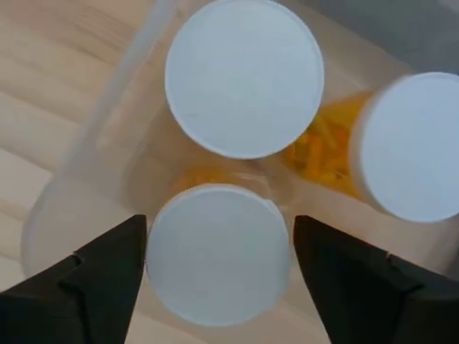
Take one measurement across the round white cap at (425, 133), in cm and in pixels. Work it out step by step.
True span ≈ 4.5 cm
Edge pixels: (425, 74), (425, 222)
Apparent span = 222 - 74 = 148 px
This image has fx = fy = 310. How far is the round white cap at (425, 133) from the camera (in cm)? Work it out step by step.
Depth = focal length · true span / apparent span = 310 · 4.5 / 148 = 9.4 cm
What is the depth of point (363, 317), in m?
0.070
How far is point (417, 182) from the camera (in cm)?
9.3
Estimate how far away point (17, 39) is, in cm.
15.0
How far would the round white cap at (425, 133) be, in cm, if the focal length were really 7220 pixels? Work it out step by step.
Depth = focal length · true span / apparent span = 7220 · 4.5 / 148 = 219.5 cm
